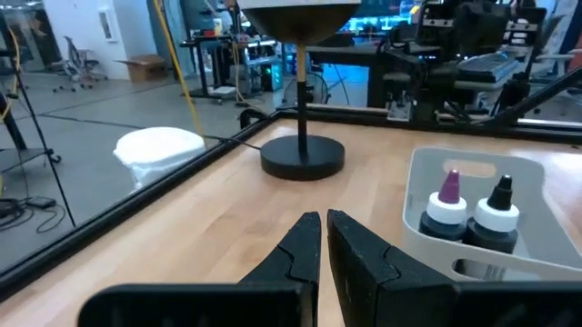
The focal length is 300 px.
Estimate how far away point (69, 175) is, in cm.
230.9
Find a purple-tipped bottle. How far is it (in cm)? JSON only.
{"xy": [443, 218], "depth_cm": 23.3}
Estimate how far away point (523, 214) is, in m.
0.340
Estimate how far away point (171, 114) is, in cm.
374.1
